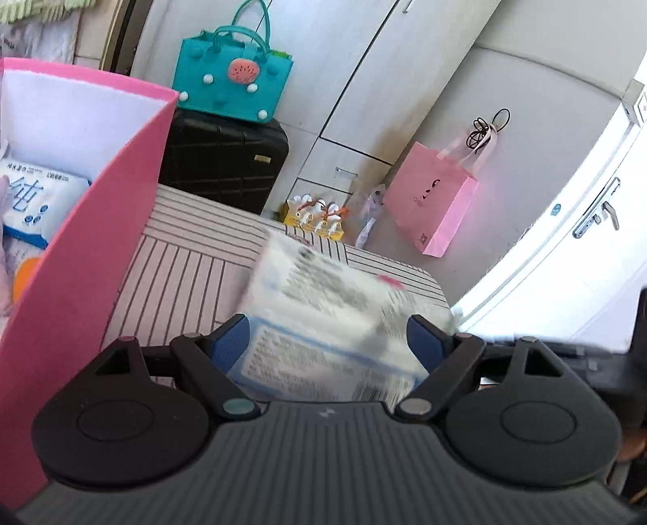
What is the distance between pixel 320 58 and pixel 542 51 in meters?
0.72

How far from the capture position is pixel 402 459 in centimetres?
4.3

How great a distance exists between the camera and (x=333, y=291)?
17.0 centimetres

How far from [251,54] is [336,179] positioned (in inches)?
25.29

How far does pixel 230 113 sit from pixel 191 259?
2.129 feet

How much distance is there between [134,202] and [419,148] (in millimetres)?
926

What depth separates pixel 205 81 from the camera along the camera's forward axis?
25.26 inches

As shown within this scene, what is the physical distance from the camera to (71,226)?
7.4 centimetres

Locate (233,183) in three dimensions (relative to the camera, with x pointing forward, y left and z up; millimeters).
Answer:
(830, 268, 190)

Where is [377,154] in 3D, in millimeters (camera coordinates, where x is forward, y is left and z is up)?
(1135, -203, 373)

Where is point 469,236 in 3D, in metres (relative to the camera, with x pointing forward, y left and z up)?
(0.778, -0.401, 0.036)

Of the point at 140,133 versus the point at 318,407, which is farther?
the point at 140,133

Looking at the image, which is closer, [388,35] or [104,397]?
[104,397]

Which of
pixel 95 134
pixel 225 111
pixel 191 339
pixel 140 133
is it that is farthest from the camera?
pixel 225 111

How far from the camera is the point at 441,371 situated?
0.241 feet

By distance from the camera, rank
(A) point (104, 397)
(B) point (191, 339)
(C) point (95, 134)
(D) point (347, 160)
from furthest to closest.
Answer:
(D) point (347, 160)
(C) point (95, 134)
(B) point (191, 339)
(A) point (104, 397)

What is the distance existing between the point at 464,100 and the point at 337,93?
17.97 inches

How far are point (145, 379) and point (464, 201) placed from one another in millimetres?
835

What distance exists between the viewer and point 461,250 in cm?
79.5

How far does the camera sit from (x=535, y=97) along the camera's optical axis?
62.5 cm

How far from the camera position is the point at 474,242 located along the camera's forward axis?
0.76 meters

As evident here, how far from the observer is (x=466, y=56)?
916mm
